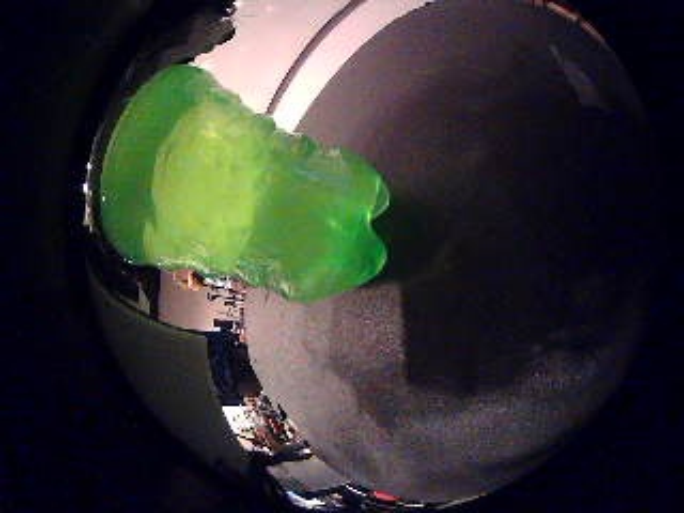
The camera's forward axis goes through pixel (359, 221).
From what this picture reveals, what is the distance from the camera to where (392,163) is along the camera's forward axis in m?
0.101

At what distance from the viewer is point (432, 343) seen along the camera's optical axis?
5.1 centimetres

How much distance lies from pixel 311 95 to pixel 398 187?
76.5cm

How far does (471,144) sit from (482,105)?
1.10 inches

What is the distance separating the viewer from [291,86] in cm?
52.6

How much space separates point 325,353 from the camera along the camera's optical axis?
89 millimetres

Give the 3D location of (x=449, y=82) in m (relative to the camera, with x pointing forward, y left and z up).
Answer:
(0.083, -0.058, 0.094)

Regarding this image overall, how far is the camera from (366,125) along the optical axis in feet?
0.461

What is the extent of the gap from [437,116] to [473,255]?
8.2cm

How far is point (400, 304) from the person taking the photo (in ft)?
0.224

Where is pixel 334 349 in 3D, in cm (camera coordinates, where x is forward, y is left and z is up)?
(8.5, 2.0, -8.7)

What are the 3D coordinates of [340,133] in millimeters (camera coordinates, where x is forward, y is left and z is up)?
(180, 30, 100)

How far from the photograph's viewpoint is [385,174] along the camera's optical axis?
0.102m

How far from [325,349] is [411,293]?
0.079m

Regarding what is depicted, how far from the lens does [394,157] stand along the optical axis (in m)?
0.101

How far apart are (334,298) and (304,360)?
7.5cm

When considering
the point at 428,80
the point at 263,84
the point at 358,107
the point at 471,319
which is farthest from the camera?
the point at 263,84

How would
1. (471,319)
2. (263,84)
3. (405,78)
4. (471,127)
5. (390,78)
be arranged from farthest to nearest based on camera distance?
(263,84)
(390,78)
(405,78)
(471,127)
(471,319)

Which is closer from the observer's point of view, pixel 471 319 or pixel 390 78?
pixel 471 319

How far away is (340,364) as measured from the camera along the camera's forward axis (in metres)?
0.078

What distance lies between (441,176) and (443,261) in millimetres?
40

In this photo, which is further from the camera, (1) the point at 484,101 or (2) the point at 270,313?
(2) the point at 270,313

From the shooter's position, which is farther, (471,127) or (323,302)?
(323,302)
